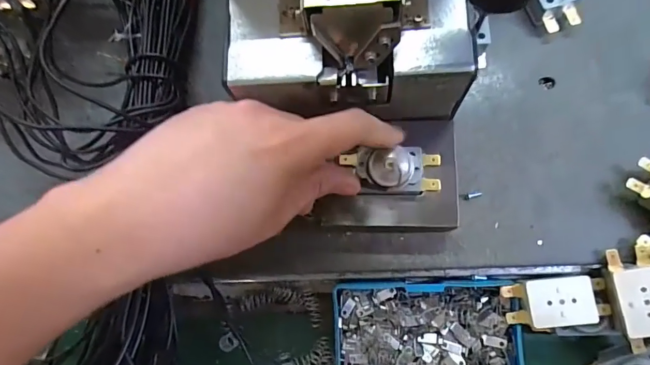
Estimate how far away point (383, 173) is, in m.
0.228
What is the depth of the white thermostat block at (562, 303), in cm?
24.8
